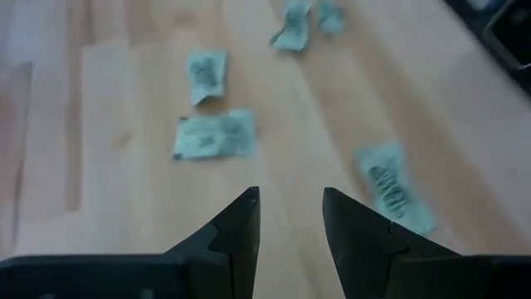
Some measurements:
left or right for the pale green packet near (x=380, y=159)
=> right
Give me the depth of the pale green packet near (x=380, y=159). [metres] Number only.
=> 0.168
